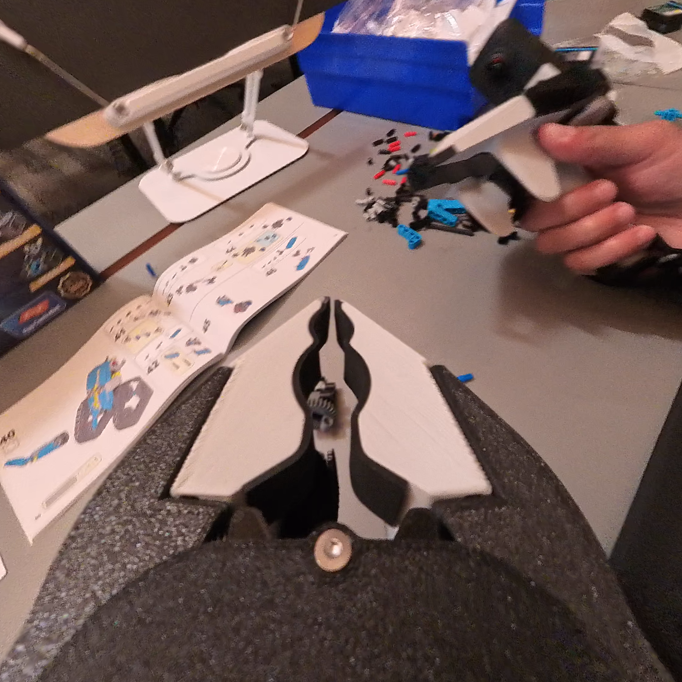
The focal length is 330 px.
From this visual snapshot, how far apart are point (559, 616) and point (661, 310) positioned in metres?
0.32

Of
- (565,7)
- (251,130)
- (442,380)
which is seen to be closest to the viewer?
(442,380)

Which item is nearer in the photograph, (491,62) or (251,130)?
(491,62)

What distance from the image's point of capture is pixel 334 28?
0.49 meters

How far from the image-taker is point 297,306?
0.32m

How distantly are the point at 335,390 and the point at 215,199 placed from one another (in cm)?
32.7

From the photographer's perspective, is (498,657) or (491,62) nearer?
(498,657)

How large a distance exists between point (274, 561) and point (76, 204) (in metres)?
2.44

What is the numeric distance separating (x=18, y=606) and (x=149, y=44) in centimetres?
45.8

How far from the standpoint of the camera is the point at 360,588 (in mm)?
48

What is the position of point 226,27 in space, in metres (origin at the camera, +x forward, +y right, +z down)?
(0.329, -0.116, -0.317)

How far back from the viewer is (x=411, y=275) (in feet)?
1.05

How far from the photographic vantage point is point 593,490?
0.679 feet

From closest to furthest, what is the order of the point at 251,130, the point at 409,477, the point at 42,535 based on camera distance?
1. the point at 409,477
2. the point at 42,535
3. the point at 251,130

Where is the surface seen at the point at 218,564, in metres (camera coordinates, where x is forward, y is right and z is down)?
(0.050, -0.018, 0.033)

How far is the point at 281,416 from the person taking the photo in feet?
0.26

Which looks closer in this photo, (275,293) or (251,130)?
(275,293)

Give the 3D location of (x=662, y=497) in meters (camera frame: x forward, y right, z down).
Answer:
(0.189, 0.178, 0.086)

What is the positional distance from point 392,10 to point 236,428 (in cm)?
60.4

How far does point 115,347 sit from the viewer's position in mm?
311

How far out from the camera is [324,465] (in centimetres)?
23.8

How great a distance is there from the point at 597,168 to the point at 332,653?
0.28 m

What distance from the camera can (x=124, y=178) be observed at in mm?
1911
